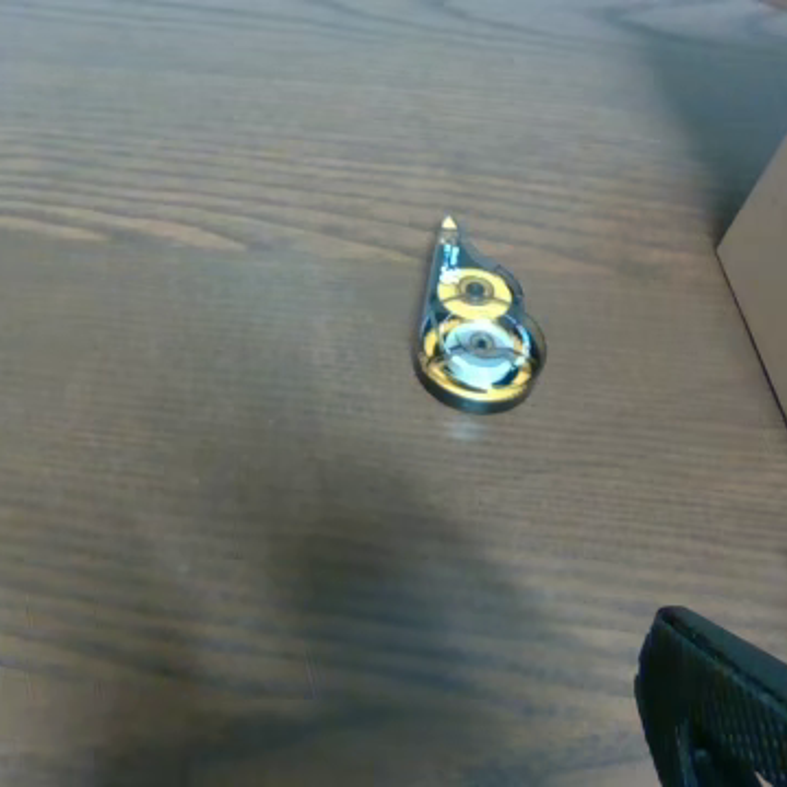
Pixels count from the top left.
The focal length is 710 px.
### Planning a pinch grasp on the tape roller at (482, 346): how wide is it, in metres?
Roughly 0.044 metres.

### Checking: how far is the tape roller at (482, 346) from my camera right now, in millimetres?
Roughly 258 millimetres.

